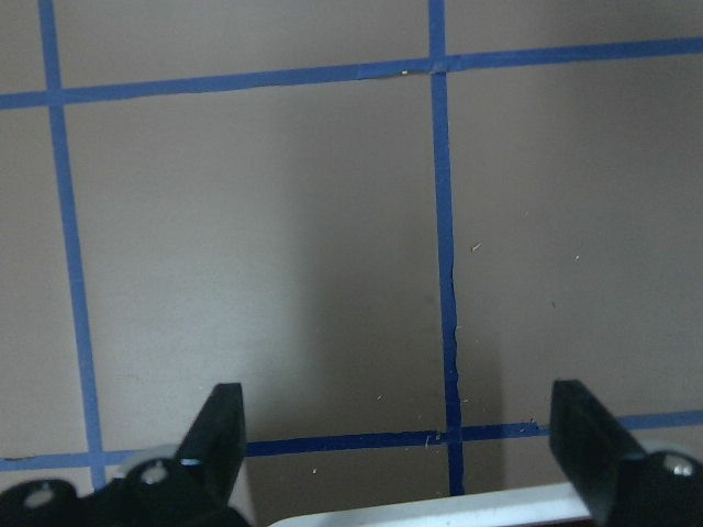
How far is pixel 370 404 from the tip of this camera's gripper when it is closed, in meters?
0.19

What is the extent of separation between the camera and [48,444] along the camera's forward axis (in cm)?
34.4

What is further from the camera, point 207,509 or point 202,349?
point 202,349

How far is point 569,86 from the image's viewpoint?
0.32m

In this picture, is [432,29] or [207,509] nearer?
[207,509]

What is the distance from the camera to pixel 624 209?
324mm

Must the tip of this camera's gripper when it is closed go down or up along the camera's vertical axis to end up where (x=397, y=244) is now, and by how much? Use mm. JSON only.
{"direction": "up", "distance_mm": 50}

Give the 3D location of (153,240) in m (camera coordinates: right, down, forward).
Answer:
(-0.133, -0.013, 0.331)

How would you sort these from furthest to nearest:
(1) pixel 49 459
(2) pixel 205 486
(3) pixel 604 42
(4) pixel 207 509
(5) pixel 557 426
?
(1) pixel 49 459
(3) pixel 604 42
(5) pixel 557 426
(2) pixel 205 486
(4) pixel 207 509

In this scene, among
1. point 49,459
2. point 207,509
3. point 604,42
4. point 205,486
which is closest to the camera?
point 207,509

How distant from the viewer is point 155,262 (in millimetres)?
332

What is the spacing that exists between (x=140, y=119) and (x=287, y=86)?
96 mm

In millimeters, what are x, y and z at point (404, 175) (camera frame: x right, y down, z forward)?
(28, -55, 324)

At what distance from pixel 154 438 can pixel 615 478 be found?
31.3 cm

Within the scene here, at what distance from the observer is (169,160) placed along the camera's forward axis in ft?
1.07

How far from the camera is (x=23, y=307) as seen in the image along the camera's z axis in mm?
336

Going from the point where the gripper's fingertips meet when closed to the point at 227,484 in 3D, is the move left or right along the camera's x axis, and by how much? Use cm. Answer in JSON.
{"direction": "left", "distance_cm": 4.4}

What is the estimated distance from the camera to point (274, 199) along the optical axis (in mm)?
327

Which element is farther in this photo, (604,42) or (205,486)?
(604,42)

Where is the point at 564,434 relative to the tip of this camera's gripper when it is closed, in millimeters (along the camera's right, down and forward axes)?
(42, 7, -25)

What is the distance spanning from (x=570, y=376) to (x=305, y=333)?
0.17 meters

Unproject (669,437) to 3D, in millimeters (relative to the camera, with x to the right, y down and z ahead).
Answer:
(203, 116, 336)

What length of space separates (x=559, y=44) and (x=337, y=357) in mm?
240

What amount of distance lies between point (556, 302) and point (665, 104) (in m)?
0.14

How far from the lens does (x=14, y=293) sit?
33.5 centimetres

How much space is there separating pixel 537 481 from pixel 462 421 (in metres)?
0.07

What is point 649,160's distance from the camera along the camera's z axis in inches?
12.63
